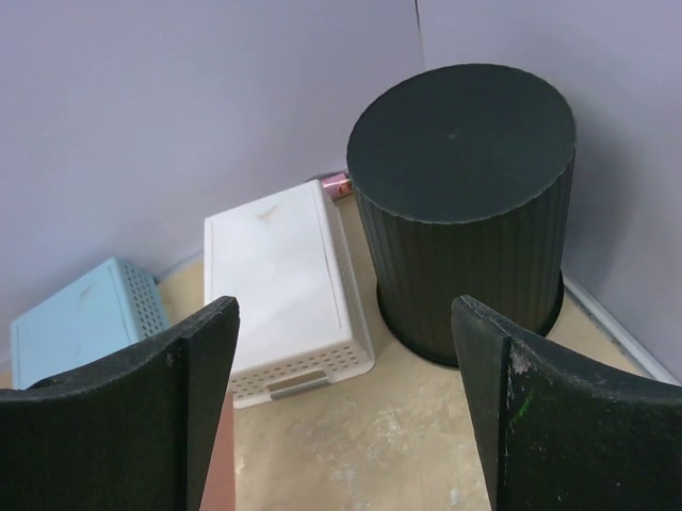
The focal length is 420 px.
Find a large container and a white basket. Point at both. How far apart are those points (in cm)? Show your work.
Large container: at (459, 202), depth ≈ 30.6 cm
White basket: at (282, 277), depth ≈ 54.8 cm
Offset in the image plane ≈ 17.9 cm
Depth offset = 54.8 - 30.6 = 24.2 cm
Distance = √(offset in the image plane² + depth offset²) = √(17.9² + 24.2²) = 30.1 cm
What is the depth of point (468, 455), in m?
0.460
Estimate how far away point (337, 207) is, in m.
0.694
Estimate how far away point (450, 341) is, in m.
0.458
